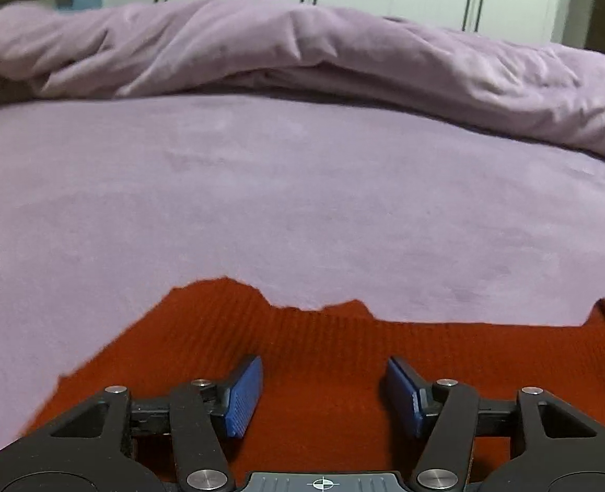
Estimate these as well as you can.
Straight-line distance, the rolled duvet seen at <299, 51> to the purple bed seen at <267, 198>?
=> About 383 mm apart.
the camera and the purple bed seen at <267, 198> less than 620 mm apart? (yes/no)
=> Yes
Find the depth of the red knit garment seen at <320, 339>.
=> 155 mm or so.
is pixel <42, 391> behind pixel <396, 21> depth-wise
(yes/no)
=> No
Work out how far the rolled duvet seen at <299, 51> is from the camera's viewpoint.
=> About 570 mm from the camera.
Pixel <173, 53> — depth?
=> Somewhere near 587 mm.
